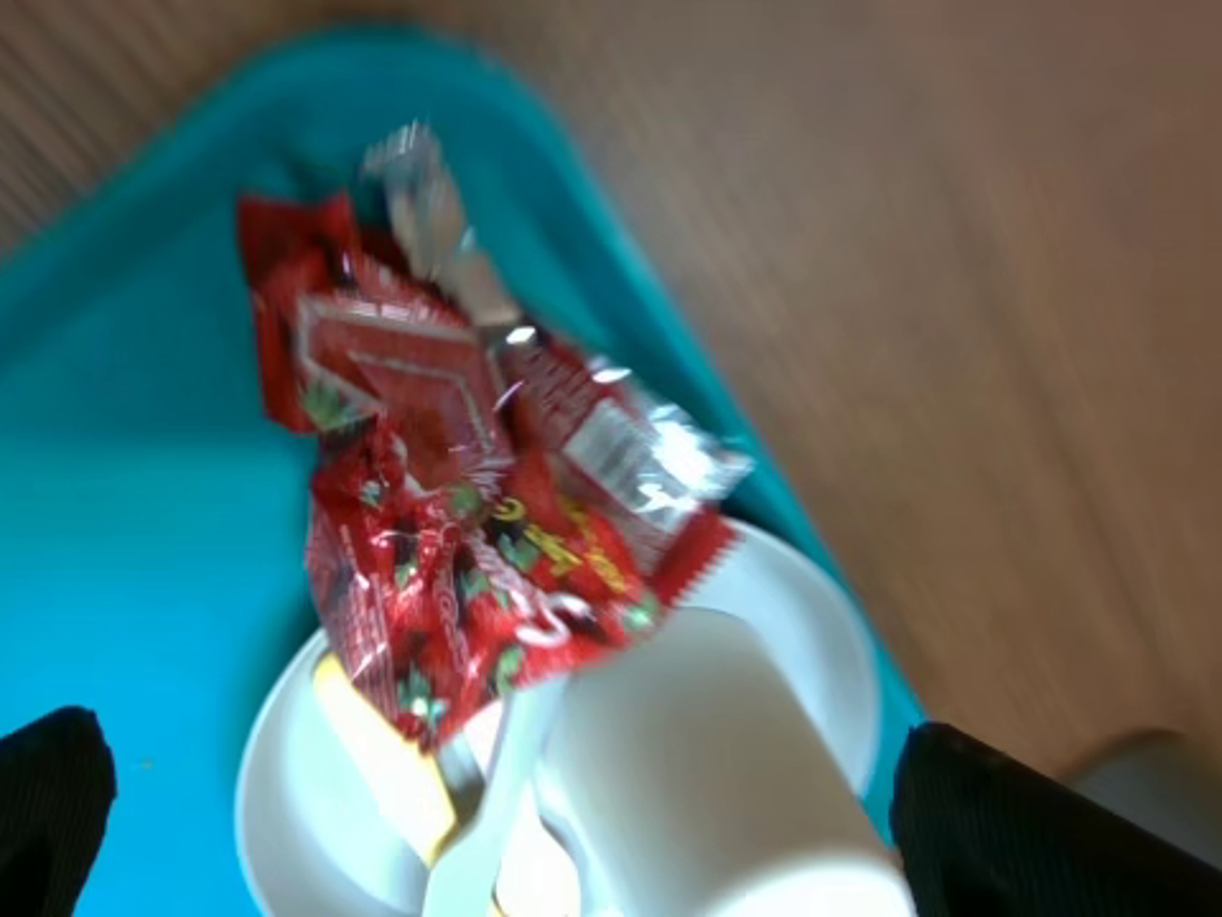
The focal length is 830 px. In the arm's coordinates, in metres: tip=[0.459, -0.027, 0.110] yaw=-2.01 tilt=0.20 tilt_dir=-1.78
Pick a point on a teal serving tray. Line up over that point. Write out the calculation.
Teal serving tray: at (6, 551)
Spot straight below the gripper: (425, 479)
Offset right in the picture ≈ -0.098 m
Offset up in the picture ≈ -0.032 m
Picture right, in the arm's axes = (cos(yaw), sin(yaw)) = (cos(-2.01), sin(-2.01)) = (-0.425, -0.905)
Picture up, in the arm's axes = (-sin(yaw), cos(yaw)) = (0.905, -0.425)
Move = offset right · picture right + offset up · picture up = -0.098 · (-0.425, -0.905) + (-0.032) · (0.905, -0.425) = (0.013, 0.102) m
Goal = tip + move = (0.459, -0.027) + (0.013, 0.102) = (0.472, 0.075) m
Distance to move = √(0.013² + 0.102²) = 0.103 m
Already lined up (within 0.02 m)? 0.103 ≥ 0.02, so no
